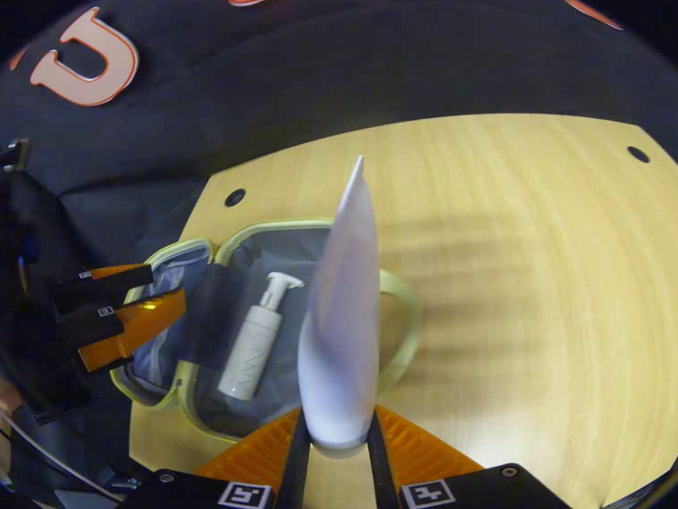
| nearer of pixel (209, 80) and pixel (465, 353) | pixel (465, 353) |
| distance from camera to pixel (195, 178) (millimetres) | 604 |
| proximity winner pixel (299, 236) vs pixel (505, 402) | pixel (505, 402) |
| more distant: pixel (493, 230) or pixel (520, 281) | pixel (493, 230) |
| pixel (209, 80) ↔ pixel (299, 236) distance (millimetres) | 359 |
